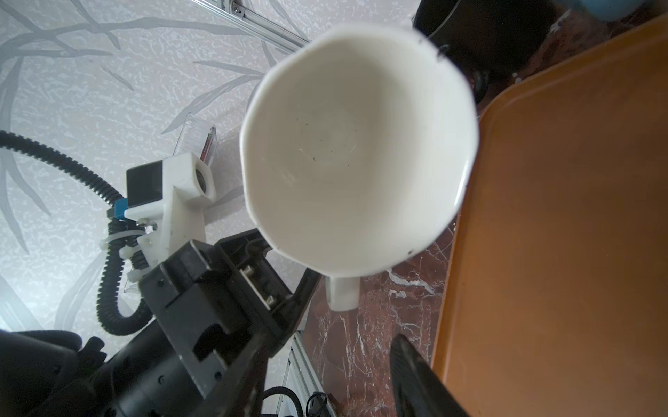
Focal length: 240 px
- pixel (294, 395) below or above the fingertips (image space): Below.
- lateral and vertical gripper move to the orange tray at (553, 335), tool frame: Right 0.159 metres, then down 0.057 metres.
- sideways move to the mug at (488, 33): Right 0.152 metres.
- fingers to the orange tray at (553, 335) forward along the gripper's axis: 0.045 metres.
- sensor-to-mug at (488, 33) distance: 0.214 metres.
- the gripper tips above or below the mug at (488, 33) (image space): Below.
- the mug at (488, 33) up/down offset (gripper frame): Up 0.126 metres.
